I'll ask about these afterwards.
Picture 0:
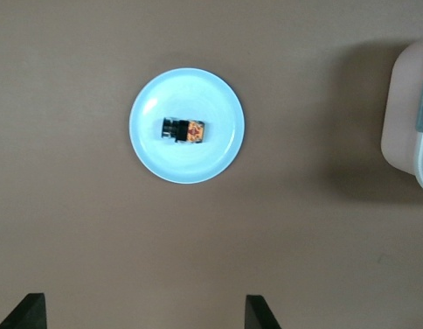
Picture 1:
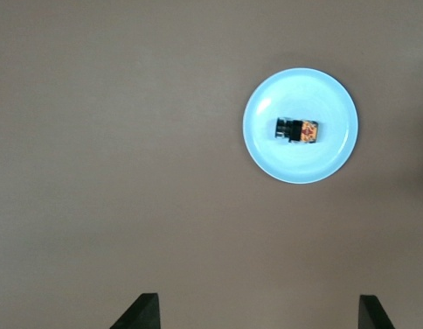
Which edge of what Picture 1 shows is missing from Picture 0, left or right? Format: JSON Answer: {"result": "left"}
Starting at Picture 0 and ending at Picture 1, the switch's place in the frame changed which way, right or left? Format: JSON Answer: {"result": "right"}
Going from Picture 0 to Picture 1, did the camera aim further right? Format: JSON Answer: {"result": "no"}
